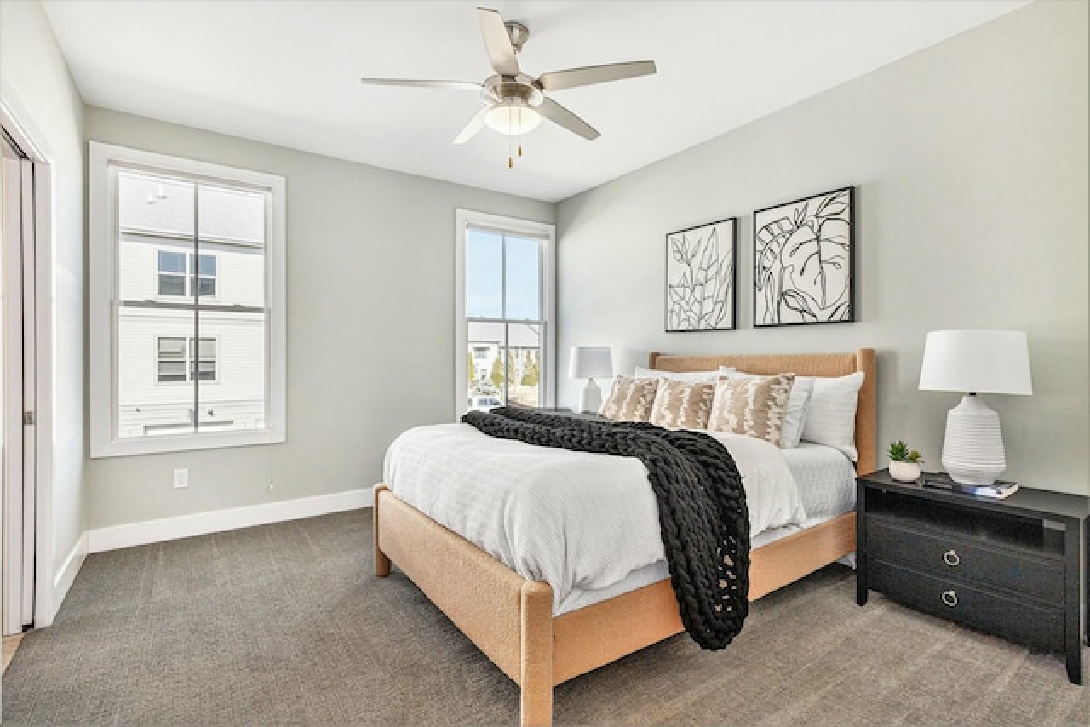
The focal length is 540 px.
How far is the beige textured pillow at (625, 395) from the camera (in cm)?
352.7
